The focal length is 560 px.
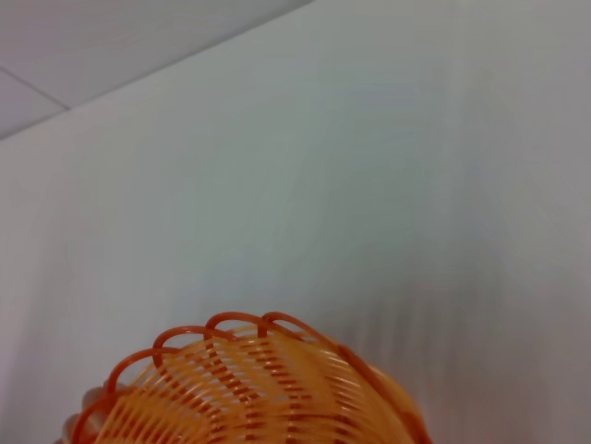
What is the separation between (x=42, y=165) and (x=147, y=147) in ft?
0.548

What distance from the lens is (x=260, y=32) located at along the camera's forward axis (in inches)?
16.39

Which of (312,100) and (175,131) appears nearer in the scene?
(312,100)

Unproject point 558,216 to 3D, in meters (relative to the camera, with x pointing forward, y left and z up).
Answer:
(0.238, -0.108, 0.003)

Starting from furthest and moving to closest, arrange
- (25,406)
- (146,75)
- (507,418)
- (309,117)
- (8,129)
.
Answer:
(8,129) → (146,75) → (25,406) → (309,117) → (507,418)

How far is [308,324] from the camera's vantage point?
293 millimetres

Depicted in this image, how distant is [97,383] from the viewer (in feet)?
1.246

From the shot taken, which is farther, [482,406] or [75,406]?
[75,406]

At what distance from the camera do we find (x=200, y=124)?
420 millimetres

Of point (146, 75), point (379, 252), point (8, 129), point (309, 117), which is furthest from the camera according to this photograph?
point (8, 129)

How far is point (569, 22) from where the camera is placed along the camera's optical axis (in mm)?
269

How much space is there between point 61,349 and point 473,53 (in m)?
0.348

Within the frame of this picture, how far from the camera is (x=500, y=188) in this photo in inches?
10.14

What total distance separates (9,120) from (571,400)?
0.594m

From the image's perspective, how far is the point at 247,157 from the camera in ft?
1.227

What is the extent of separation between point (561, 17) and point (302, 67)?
162 mm

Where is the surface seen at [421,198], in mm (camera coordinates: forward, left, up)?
(281, -60, 13)

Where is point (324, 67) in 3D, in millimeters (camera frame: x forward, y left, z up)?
(361, -15, 101)

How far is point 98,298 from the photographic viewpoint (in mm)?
416

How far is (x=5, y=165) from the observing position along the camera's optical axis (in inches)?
24.03

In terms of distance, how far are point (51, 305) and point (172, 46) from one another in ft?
0.748

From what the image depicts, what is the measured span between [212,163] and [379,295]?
17.5 cm

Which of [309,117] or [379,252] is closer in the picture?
[379,252]
